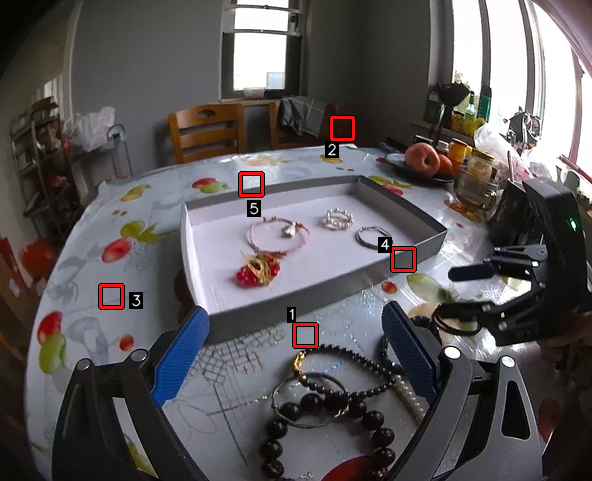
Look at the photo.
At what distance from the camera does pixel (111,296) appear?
18.0 centimetres
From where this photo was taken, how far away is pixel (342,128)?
119.7 centimetres
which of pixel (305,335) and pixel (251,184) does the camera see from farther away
Pixel (251,184)
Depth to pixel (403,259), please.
21.5 centimetres
